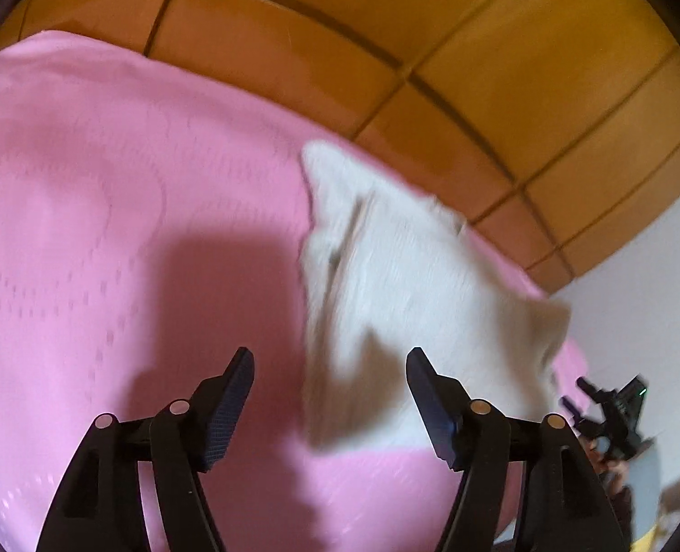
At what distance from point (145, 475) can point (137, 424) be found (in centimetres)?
4.2

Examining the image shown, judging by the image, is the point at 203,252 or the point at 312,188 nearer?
the point at 203,252

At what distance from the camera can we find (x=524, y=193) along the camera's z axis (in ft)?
1.793

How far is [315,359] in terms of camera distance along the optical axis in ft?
0.529

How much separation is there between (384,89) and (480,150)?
0.763ft

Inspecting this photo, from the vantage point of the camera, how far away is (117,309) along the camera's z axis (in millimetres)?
104

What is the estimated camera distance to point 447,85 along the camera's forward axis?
365 mm

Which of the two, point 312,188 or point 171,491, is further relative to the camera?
point 312,188

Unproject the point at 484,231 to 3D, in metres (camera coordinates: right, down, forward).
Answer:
(0.374, -0.115, 0.648)

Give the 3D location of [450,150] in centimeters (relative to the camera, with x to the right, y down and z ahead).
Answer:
(21.6, -24.4, 47.2)

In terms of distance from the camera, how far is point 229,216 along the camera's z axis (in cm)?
18.1

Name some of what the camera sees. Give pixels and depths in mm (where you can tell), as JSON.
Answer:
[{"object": "orange tiles", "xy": [491, 93], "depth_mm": 364}, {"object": "pink sheet", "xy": [81, 198]}, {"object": "blurred white garment", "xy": [403, 288]}]

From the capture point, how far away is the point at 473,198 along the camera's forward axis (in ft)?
1.859

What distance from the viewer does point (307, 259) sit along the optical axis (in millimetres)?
201

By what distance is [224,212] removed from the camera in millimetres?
180

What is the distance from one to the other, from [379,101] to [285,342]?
0.418 m

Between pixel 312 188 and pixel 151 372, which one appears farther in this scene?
pixel 312 188

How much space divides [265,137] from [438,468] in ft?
1.154
